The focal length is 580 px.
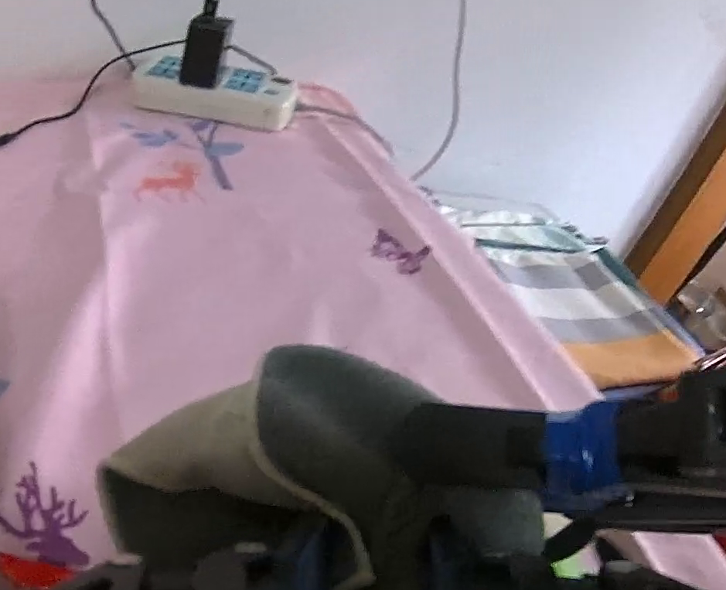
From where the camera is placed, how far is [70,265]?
31.1 centimetres

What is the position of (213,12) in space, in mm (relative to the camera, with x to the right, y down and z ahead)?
(-142, -269, 484)

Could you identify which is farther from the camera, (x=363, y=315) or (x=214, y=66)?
(x=214, y=66)

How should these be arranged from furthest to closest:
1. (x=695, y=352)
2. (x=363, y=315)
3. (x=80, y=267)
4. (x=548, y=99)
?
(x=548, y=99) > (x=695, y=352) > (x=363, y=315) > (x=80, y=267)

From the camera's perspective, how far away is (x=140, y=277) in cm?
32.7

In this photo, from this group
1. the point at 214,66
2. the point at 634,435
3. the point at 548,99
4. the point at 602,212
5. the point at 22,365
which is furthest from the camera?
the point at 602,212

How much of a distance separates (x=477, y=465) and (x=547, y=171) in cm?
98.1

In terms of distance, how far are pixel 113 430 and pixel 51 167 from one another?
0.261 metres

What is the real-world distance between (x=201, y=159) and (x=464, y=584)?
1.449 feet

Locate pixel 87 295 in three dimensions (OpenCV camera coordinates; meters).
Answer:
(-0.151, -0.004, 0.291)

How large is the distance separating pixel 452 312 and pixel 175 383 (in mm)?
200

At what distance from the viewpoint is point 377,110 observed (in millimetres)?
760

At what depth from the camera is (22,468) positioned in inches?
7.96

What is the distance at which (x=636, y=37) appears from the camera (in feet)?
2.819

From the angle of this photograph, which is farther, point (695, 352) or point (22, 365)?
point (695, 352)

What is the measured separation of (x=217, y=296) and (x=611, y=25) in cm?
82.3

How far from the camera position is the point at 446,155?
876 millimetres

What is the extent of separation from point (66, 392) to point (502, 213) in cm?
75.3

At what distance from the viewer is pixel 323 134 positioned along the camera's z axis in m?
0.570

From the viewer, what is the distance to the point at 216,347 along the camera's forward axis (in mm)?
303

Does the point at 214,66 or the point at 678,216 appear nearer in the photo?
the point at 214,66

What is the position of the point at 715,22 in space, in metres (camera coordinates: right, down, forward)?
(0.679, -0.579, 0.902)

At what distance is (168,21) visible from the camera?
546 millimetres
